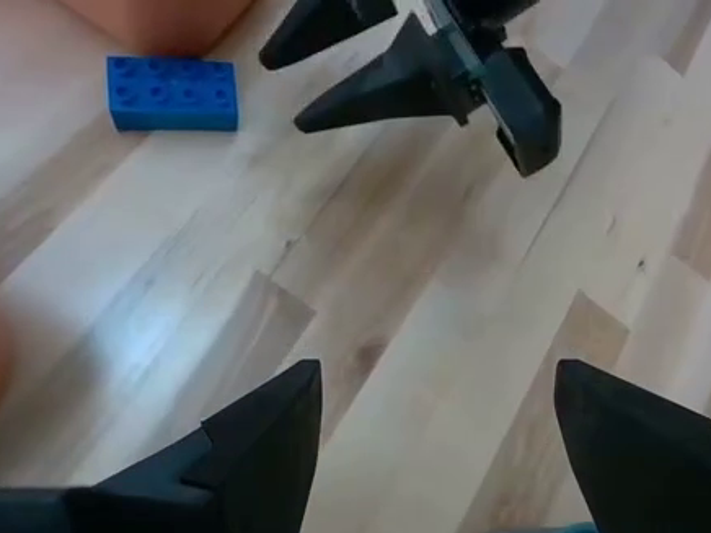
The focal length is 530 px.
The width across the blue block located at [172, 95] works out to 0.04 meters.
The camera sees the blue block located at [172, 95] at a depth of 0.28 meters.
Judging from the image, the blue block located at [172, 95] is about 0.06 meters long.
